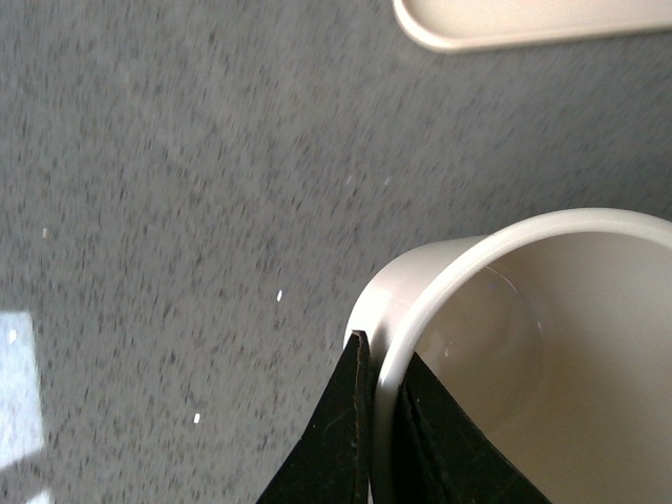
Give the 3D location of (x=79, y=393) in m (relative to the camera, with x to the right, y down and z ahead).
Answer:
(-0.127, 0.067, 0.205)

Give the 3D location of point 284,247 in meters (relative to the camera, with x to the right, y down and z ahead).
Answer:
(-0.027, -0.006, 0.223)

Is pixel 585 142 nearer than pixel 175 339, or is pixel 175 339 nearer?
pixel 175 339

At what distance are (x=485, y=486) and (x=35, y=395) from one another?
0.739 ft

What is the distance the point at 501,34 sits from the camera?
9.89 inches

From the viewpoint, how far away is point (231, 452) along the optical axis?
0.207 meters

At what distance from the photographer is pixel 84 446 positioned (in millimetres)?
202

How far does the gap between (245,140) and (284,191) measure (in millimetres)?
36

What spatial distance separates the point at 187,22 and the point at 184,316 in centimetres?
16.9

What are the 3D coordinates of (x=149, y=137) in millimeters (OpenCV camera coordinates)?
(-101, -66, 227)

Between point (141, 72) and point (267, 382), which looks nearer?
point (267, 382)

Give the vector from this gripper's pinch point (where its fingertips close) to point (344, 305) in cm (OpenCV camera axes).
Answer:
(-0.4, 0.3, 12.0)

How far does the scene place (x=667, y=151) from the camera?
0.810 ft

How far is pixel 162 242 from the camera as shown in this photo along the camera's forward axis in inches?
8.61

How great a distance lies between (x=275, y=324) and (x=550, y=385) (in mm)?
128

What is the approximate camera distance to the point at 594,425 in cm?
13.4

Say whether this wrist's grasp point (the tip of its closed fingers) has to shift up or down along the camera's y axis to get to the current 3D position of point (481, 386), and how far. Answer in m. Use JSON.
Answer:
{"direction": "down", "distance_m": 0.031}

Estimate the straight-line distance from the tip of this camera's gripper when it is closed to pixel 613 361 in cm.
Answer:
8.8

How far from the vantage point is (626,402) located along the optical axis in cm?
12.7

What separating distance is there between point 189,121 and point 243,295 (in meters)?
0.101

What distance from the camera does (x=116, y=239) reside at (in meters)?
0.217

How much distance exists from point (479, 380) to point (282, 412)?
99mm

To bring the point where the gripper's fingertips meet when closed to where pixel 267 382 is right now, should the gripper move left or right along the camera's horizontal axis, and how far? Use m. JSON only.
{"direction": "left", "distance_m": 0.043}

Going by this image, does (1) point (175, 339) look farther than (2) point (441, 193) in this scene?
No

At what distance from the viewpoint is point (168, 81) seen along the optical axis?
23.3cm
